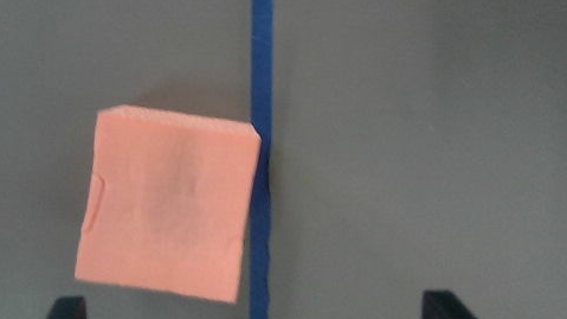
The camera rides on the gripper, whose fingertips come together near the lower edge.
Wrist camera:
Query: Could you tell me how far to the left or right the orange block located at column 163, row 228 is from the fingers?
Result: It comes to 29 millimeters to the left.
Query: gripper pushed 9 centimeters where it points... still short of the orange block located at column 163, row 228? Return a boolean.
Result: false
